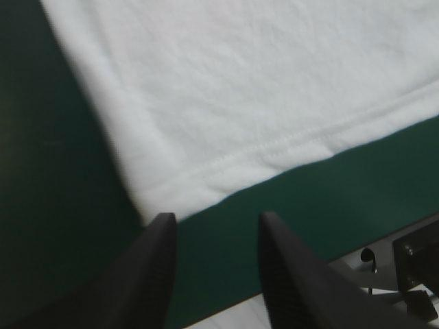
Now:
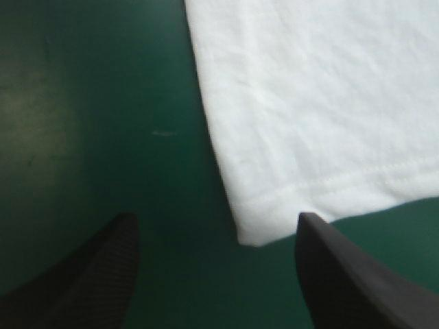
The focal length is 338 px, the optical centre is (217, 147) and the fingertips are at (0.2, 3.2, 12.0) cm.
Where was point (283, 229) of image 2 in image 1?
[181, 213]
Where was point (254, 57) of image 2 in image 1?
[126, 64]
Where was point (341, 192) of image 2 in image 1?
[228, 171]
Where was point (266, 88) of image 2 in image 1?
[143, 91]
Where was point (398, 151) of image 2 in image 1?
[271, 130]
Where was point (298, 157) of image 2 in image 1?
[185, 147]
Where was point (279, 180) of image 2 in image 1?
[172, 170]
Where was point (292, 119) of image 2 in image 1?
[174, 115]
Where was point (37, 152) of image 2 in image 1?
out of view
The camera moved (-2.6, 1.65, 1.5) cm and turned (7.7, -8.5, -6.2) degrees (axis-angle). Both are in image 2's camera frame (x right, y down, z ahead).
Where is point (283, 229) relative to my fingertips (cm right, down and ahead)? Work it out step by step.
In image 1: (181, 213)
Lens distortion: small
Corrected for the turn = (181, 213) rotated by (-7.7, 8.5, 6.2) degrees = (221, 259)
Disparity in x = 221 - 283 = -62 px
Pixels from centre = 221 - 217 = 4 px
Depth = (focal length · move right - pixels from centre · move ahead) / disparity = (338 · (-2.6) - 4 · 1.5) / (-62) = (-878.8 - 6) / (-62) = -884.8 / (-62) = 14.3 cm
Right of the camera = (x - centre x) · depth / focal length = (283 - 217) · 14.3 / 338 = 2.8 cm
Down from the camera = (y - centre y) · depth / focal length = (229 - 147) · 14.3 / 338 = 3.5 cm
From the fingertips = (right, down, depth) - fingertips = (2.8, 3.5, 14.3) - (0.2, 3.2, 12.0) = (2.6, 0.3, 2.3) cm
Between the fingers? no
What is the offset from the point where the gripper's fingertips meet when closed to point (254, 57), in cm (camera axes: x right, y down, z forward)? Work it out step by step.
In image 1: (126, 64)
Lens distortion: small
Corrected for the turn = (126, 64) rotated by (-7.7, 8.5, 6.2) degrees = (186, 106)
Disparity in x = 186 - 254 = -68 px
Pixels from centre = 186 - 217 = -31 px
Depth = (focal length · move right - pixels from centre · move ahead) / disparity = (338 · (-2.6) - (-31) · 1.5) / (-68) = (-878.8 - (-46.5)) / (-68) = -832.3 / (-68) = 12.2 cm
Right of the camera = (x - centre x) · depth / focal length = (254 - 217) · 12.2 / 338 = 1.3 cm
Down from the camera = (y - centre y) · depth / focal length = (57 - 147) · 12.2 / 338 = -3.2 cm
From the fingertips = (right, down, depth) - fingertips = (1.3, -3.2, 12.2) - (0.2, 3.2, 12.0) = (1.1, -6.4, 0.2) cm
Between the fingers? no
